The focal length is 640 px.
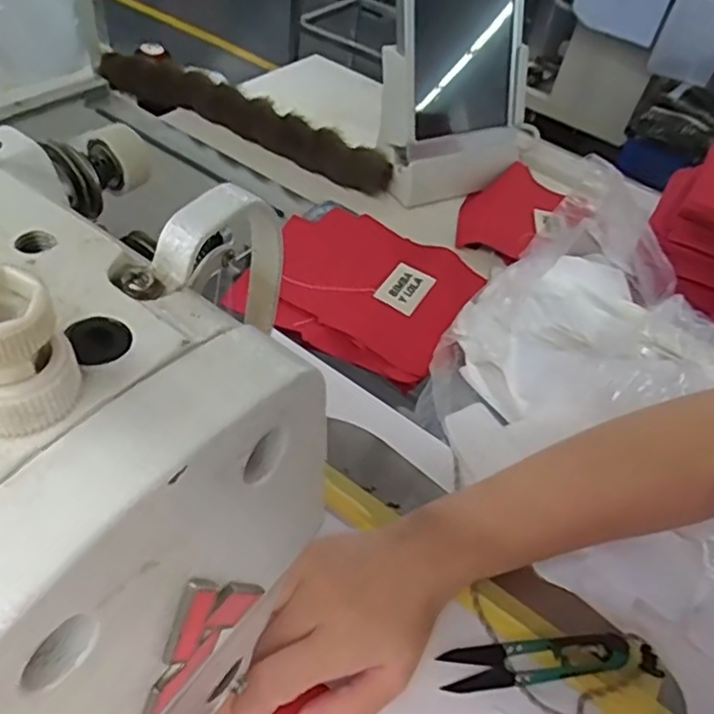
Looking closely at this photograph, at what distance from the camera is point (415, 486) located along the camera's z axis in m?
0.416

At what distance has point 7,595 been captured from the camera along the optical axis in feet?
0.301

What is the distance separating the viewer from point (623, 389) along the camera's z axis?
0.445 metres

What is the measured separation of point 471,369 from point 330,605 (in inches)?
8.79

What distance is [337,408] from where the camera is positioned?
1.469 feet

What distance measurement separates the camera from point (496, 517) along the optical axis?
34.6 cm

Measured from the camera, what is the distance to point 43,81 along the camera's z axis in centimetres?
87.9

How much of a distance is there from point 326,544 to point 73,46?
824 millimetres

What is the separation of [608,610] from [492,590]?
0.071m

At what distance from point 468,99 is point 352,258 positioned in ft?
1.011

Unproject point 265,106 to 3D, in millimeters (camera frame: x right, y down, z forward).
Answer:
(-97, -264, 679)

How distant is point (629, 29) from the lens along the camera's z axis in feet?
7.436

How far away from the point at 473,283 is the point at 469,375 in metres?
0.120

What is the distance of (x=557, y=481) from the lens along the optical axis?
35.4 cm

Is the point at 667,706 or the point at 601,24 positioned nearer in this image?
the point at 667,706

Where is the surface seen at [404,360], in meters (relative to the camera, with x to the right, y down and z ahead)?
(0.036, 0.002, 0.483)

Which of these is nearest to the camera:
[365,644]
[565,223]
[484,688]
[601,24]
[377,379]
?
[365,644]

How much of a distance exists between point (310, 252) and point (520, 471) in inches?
10.99

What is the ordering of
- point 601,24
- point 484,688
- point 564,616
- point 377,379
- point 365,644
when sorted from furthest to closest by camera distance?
point 601,24
point 377,379
point 564,616
point 484,688
point 365,644

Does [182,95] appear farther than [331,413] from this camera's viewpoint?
Yes

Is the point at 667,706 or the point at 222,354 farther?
the point at 667,706

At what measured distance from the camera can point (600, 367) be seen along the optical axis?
1.518 ft

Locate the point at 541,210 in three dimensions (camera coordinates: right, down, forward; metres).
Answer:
(0.199, -0.158, 0.697)
